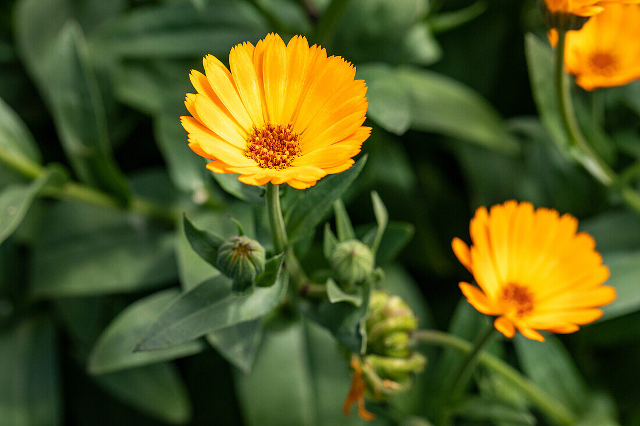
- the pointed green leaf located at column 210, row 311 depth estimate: 23.1 cm
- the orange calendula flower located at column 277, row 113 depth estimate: 23.0 cm
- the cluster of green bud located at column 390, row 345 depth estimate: 24.6 cm
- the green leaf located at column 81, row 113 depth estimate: 30.5 cm
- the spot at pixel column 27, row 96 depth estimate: 35.3 cm
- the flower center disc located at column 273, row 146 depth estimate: 22.7 cm
